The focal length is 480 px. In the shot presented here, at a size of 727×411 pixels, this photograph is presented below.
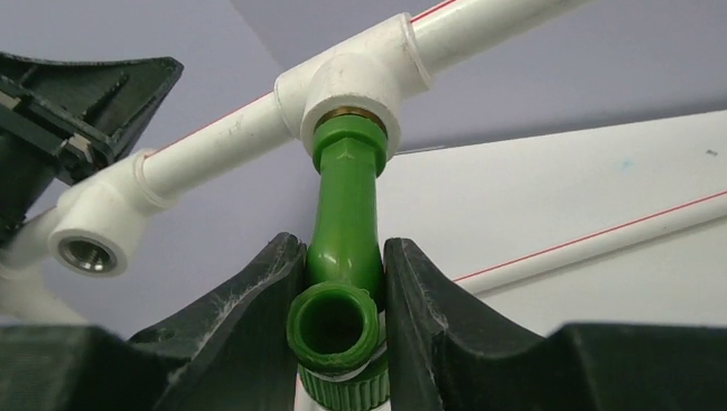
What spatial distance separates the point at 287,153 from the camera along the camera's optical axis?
830 mm

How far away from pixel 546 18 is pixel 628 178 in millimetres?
457

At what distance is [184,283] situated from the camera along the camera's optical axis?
66.1cm

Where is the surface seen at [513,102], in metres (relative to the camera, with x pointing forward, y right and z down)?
(0.679, 0.211, -0.145)

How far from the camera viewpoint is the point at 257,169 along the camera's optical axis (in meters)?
0.78

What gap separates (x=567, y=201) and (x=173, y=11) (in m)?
0.58

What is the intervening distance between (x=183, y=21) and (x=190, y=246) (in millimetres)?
320

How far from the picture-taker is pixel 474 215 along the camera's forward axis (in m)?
0.65

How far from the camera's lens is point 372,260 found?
0.440ft

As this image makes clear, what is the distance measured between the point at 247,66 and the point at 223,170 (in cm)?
58.2

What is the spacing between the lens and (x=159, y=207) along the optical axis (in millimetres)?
246

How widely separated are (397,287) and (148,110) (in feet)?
0.80

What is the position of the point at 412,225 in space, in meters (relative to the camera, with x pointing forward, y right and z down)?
(0.697, 0.070, 0.028)

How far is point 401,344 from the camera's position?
0.358ft

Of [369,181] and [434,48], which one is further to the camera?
[434,48]

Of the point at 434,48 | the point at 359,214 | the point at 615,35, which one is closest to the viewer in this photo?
the point at 359,214

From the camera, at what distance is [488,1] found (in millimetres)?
176

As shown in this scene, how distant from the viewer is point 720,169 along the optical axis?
1.678 feet

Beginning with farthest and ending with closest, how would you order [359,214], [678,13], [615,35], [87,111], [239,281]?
[615,35]
[678,13]
[87,111]
[359,214]
[239,281]

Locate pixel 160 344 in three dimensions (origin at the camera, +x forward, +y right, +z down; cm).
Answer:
(7.0, -3.0, 2.0)

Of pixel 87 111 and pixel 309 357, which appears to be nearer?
pixel 309 357

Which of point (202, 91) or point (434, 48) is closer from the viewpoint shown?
point (434, 48)

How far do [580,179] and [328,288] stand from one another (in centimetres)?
55.9
